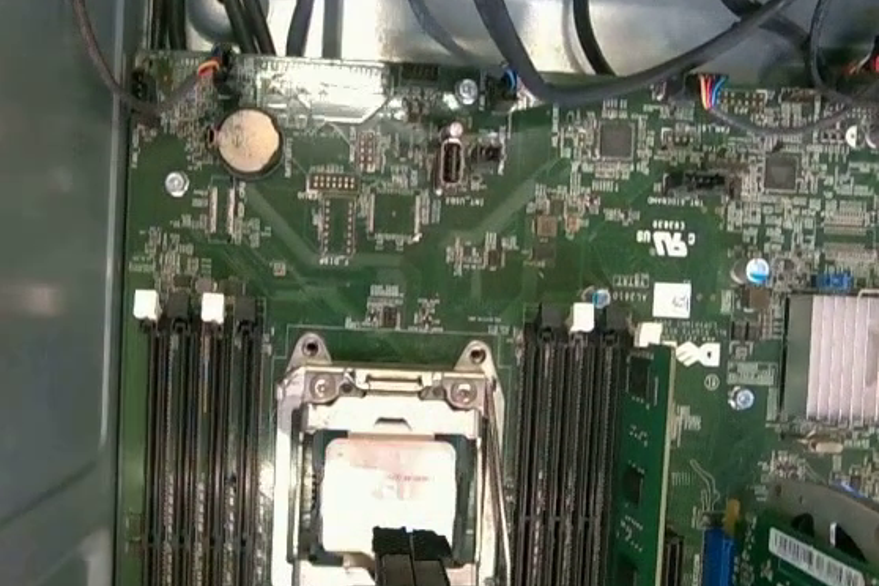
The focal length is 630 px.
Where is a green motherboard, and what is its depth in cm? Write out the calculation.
Position in the image: (604, 262)
Endpoints: (122, 357), (790, 362)
Apparent size = sqrt((790 - 122)^2 + (362 - 357)^2) = 668 px
Actual size: about 23.0 cm
Depth = focal length * actual size / apparent size = 630 * 23.0 / 668 = 21.7 cm
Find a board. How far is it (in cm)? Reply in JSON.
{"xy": [632, 205], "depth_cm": 21.4}
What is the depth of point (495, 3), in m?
0.158
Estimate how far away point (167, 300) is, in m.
0.191
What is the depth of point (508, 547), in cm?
21.2
